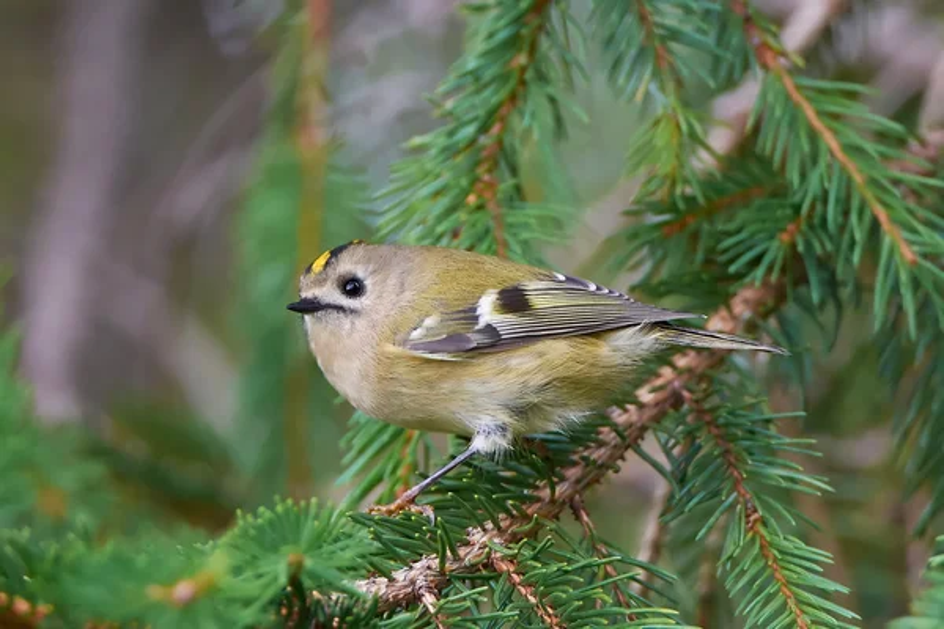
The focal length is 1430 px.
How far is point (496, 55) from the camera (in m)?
0.24
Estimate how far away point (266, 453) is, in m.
0.28
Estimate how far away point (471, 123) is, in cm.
23.7
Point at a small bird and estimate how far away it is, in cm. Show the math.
Pixel: (477, 345)
Edge pixels: (288, 307), (779, 349)
Size in pixels = √((779 − 288)² + (349 − 307)²) = 493 px
True size ≈ 8.8 cm
Distance from the camera = focal length × true size / size in pixels = 1430 × 8.8 / 493 = 25.5 cm
